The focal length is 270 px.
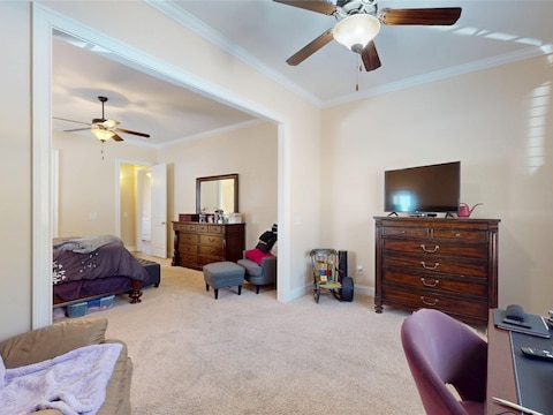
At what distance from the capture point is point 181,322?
3011mm

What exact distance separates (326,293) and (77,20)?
3755mm

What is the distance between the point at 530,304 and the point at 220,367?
123 inches

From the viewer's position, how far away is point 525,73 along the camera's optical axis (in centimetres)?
271

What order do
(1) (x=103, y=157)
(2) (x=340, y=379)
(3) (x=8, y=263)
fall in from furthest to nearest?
(1) (x=103, y=157), (2) (x=340, y=379), (3) (x=8, y=263)

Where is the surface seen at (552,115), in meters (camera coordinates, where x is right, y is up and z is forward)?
(2.77, 0.92, 2.57)

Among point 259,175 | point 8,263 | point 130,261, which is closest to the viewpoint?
point 8,263

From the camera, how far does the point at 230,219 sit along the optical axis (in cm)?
521

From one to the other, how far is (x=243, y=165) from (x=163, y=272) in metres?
2.50

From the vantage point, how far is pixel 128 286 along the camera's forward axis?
369 cm

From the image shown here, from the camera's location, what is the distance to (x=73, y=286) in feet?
10.8

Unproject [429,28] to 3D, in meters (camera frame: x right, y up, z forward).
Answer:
(1.40, 1.63, 2.41)

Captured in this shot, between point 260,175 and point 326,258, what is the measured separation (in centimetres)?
202

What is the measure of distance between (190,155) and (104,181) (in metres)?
1.96

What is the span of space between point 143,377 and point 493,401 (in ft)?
7.19

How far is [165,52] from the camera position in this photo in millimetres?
2296

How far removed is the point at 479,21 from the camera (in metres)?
2.29

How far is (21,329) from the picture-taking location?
5.26ft

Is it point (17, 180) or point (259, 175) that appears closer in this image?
point (17, 180)

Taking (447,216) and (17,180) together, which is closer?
(17,180)

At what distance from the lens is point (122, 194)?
7715mm

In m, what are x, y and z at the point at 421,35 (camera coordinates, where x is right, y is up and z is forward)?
(1.38, 1.63, 2.51)

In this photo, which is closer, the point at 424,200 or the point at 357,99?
the point at 424,200
